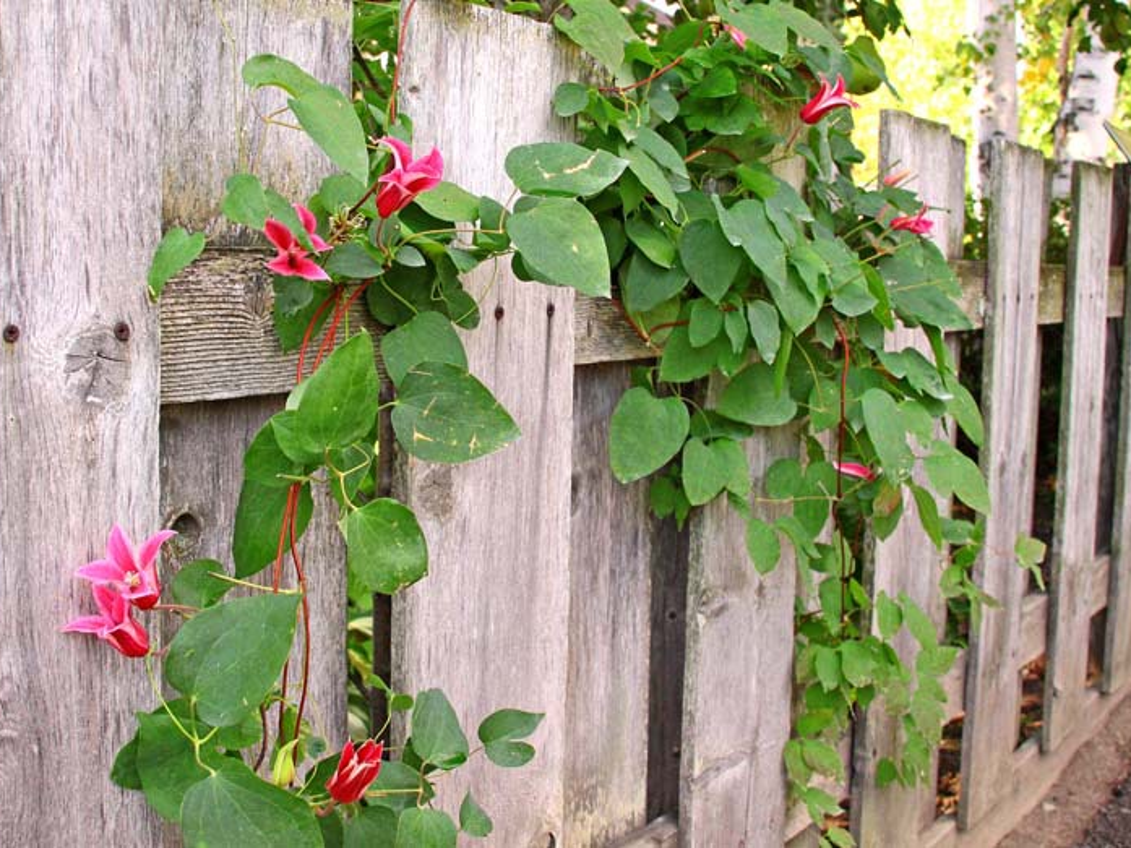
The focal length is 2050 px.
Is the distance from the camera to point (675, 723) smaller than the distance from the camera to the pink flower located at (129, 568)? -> no
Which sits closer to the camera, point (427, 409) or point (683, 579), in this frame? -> point (427, 409)
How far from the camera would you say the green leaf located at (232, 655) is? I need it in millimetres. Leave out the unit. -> 946
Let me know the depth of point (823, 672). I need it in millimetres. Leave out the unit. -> 1408
